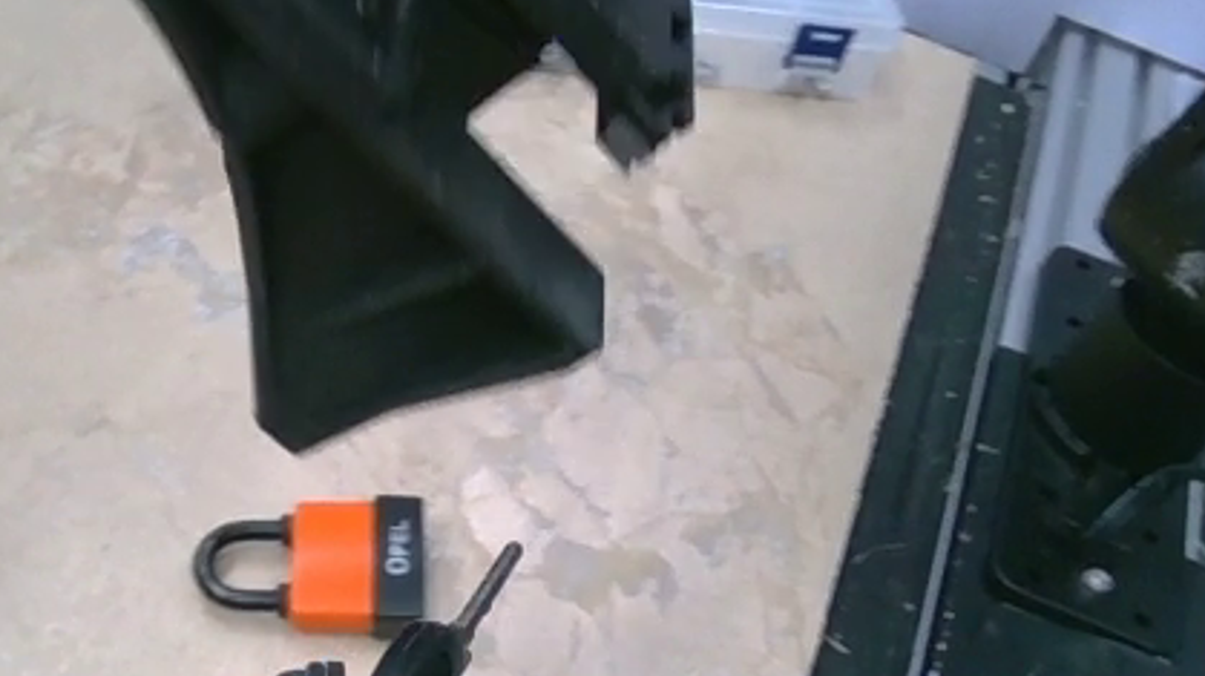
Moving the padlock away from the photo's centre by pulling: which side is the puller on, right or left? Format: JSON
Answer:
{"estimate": "left"}
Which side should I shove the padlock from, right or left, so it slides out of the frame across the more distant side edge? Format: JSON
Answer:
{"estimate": "left"}
